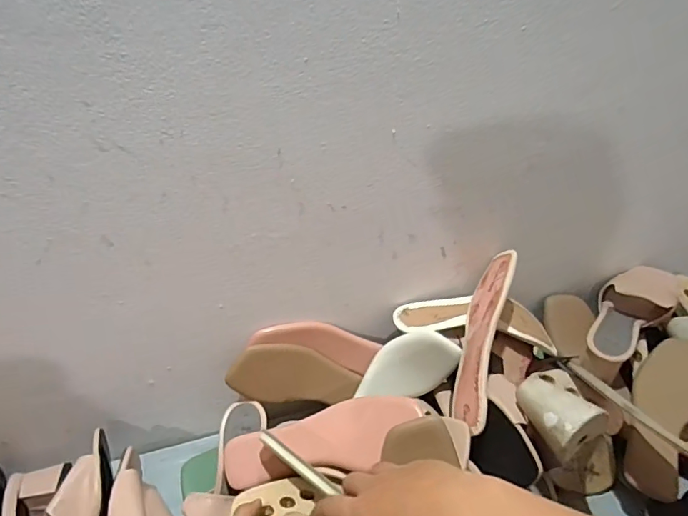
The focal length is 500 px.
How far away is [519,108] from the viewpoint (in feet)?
1.86

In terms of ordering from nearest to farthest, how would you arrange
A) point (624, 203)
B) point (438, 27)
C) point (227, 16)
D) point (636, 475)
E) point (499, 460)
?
1. point (227, 16)
2. point (438, 27)
3. point (499, 460)
4. point (636, 475)
5. point (624, 203)

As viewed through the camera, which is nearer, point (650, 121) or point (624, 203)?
point (650, 121)

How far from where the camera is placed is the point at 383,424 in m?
0.57

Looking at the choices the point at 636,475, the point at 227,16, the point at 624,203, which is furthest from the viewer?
the point at 624,203

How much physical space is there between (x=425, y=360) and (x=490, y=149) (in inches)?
10.75

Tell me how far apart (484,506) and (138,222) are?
1.315 feet

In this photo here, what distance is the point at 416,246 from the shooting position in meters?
0.63

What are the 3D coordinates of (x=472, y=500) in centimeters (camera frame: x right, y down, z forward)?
(7.1, 13.3, 27.3)

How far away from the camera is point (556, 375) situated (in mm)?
673

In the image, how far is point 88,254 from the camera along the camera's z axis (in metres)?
0.49

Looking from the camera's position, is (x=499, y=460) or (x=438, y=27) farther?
(x=499, y=460)

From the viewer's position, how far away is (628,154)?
67.8 cm

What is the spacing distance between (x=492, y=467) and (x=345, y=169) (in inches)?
14.17

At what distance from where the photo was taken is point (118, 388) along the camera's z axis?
611 millimetres

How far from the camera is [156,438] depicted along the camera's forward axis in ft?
2.18

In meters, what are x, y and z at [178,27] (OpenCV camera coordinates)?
(-0.138, -0.193, 0.414)

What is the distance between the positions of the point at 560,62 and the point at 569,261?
0.32 m

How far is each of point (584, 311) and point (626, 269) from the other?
0.13 m

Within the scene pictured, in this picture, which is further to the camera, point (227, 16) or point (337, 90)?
point (337, 90)

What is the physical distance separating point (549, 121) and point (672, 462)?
1.404 feet

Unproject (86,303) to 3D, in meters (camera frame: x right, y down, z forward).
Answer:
(-0.278, 0.049, 0.531)

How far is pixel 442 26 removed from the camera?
48.4 cm
